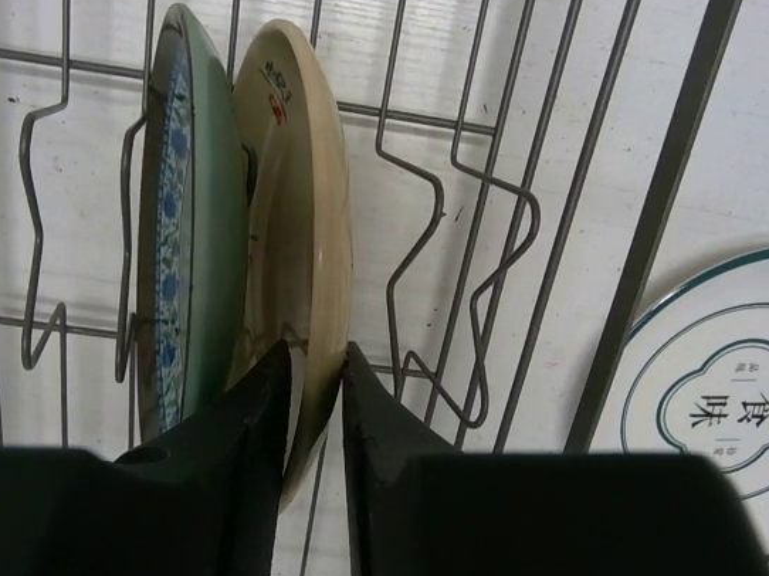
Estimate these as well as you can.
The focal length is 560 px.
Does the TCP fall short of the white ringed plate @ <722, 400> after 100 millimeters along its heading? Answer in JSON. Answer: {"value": false}
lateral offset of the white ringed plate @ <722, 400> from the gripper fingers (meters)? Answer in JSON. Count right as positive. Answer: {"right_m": 0.204}
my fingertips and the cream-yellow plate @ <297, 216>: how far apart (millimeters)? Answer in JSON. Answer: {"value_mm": 38}
